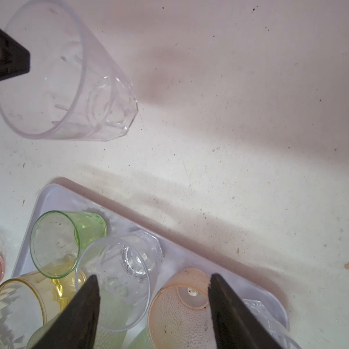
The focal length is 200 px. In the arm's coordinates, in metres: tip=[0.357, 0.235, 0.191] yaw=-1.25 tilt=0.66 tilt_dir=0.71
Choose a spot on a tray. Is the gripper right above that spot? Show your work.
Tray: at (187, 252)
Spot straight below the gripper: (190, 233)
Gap right in the image ≈ -0.004 m
Gap up in the image ≈ -0.022 m
Image right, in the arm's axes = (cos(yaw), sin(yaw)) = (cos(-1.25), sin(-1.25)) = (0.315, -0.949)
Image up, in the arm's axes = (-sin(yaw), cos(yaw)) = (0.949, 0.315)
Move = gap right * image right + gap up * image up = -0.004 * (0.315, -0.949) + (-0.022) * (0.949, 0.315) = (-0.022, -0.003) m
Target = tip + move = (0.357, 0.235) + (-0.022, -0.003) = (0.335, 0.232) m
Length of the move = sqrt((-0.022)^2 + (-0.003)^2) = 0.022 m
Lined up (within 0.02 m)? 0.022 >= 0.02, so no
